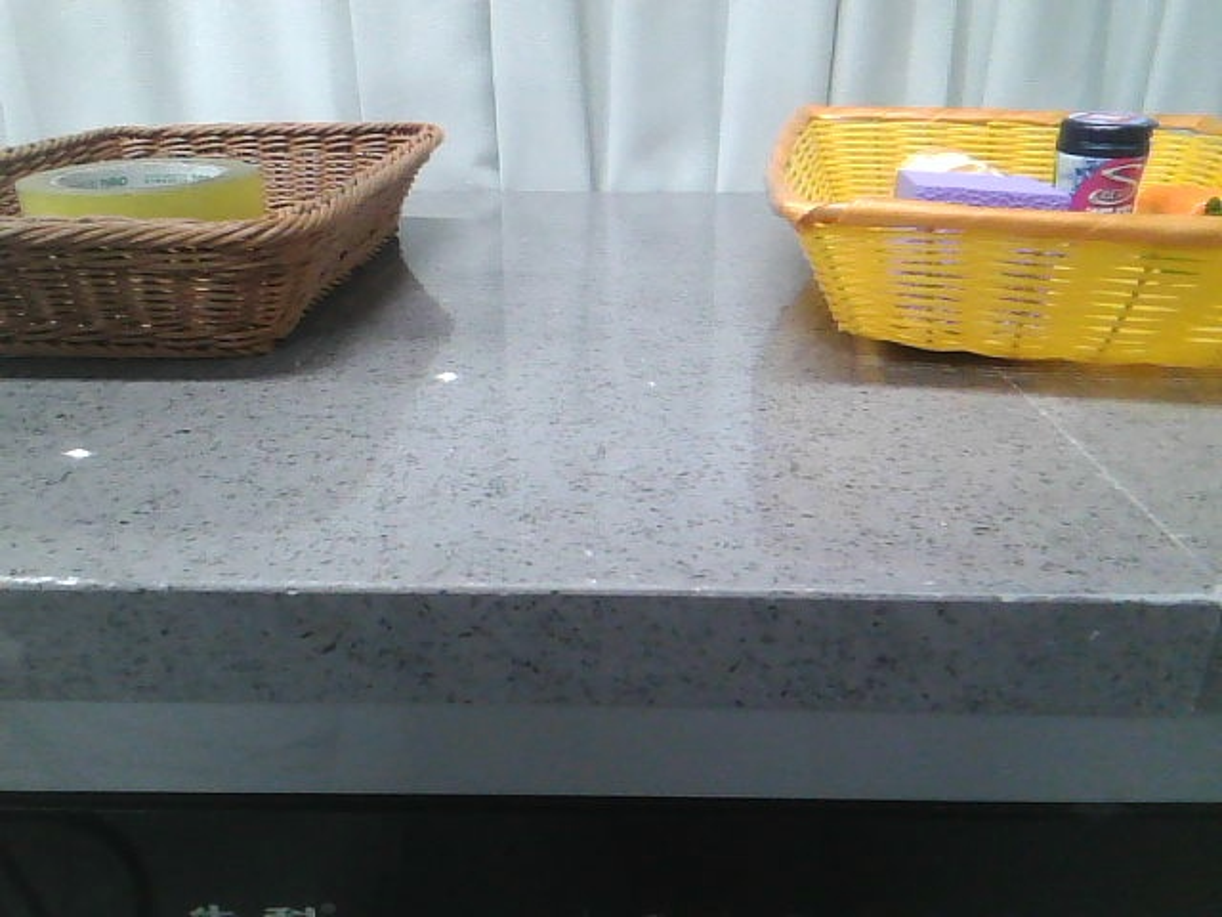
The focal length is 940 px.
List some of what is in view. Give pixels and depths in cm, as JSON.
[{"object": "purple foam block", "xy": [927, 188], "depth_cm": 38.7}, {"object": "brown wicker basket", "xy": [71, 285], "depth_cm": 38.1}, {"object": "white curtain", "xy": [522, 96], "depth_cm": 79.8}, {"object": "yellow woven basket", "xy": [980, 279], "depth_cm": 35.9}, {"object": "dark lidded gum jar", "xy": [1098, 153], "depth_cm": 52.2}]
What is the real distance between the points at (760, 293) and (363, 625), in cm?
67.2
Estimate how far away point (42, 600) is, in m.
0.254
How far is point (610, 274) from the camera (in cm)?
88.3
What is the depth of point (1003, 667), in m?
0.256
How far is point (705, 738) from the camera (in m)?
0.293
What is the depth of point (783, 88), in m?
0.794
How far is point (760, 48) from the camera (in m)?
0.783
